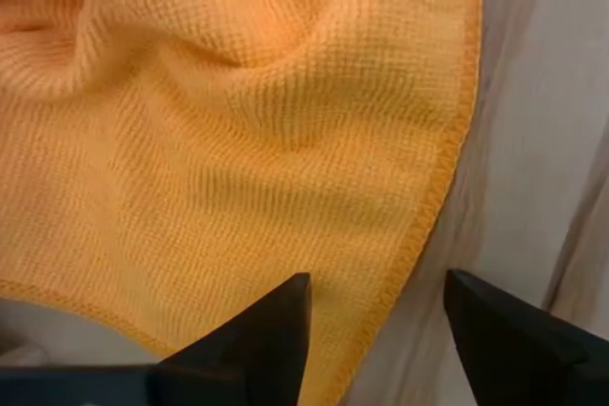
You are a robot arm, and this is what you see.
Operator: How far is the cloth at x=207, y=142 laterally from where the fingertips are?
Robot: 1.9 in left
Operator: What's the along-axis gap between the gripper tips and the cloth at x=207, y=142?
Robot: ~0.7 in
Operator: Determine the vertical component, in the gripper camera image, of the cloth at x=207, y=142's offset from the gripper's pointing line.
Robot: 1.5 in up
